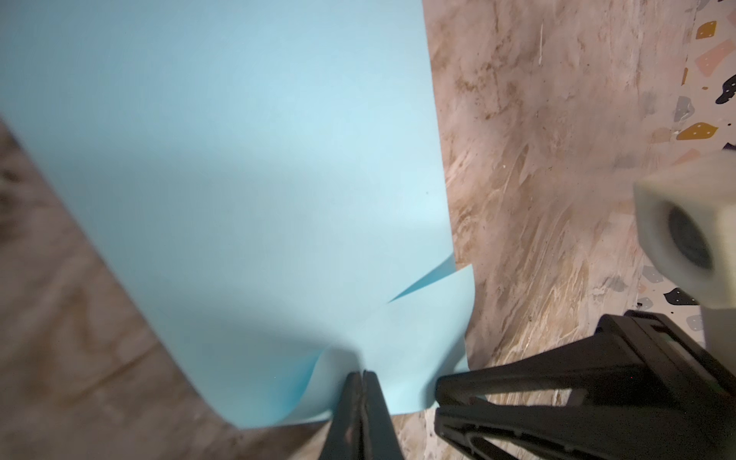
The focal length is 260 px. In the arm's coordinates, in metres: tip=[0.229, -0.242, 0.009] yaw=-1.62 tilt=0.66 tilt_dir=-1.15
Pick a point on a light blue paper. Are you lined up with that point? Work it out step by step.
Light blue paper: pixel (228, 135)
Going straight down, the gripper lands at: (354, 385)
Gap right in the picture ≈ -0.036 m
Gap up in the picture ≈ 0.079 m
Picture right, in the arm's axes = (cos(yaw), sin(yaw)) = (cos(-1.62), sin(-1.62)) = (-0.049, -0.999)
Picture up, in the arm's axes = (-sin(yaw), cos(yaw)) = (0.999, -0.049)
Move = gap right × picture right + gap up × picture up = -0.036 × (-0.049, -0.999) + 0.079 × (0.999, -0.049) = (0.081, 0.032) m
New position = tip + move = (0.229, -0.242) + (0.081, 0.032) = (0.310, -0.210) m
Length of the move = √(0.081² + 0.032²) = 0.087 m
Lined up (within 0.02 m)? 0.087 ≥ 0.02, so no
